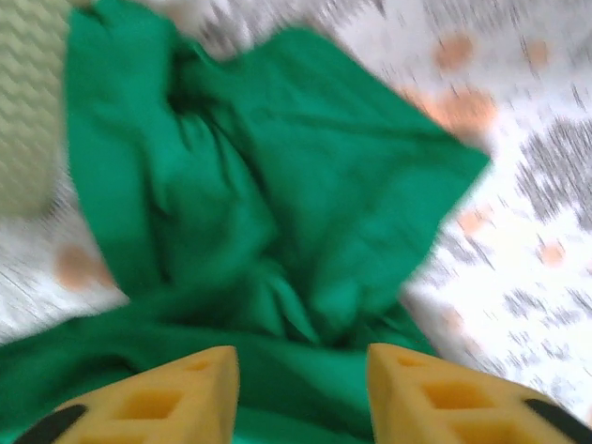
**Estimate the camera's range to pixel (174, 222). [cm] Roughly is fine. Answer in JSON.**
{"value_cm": 25}

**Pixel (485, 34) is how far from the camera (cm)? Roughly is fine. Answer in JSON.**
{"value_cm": 22}

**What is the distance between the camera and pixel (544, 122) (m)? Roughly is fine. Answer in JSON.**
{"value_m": 0.21}

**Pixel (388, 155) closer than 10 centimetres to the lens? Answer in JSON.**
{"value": false}

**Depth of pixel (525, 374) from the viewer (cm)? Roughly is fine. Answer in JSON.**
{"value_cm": 21}

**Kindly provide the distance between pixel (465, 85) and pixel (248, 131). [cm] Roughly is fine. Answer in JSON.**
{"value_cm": 14}

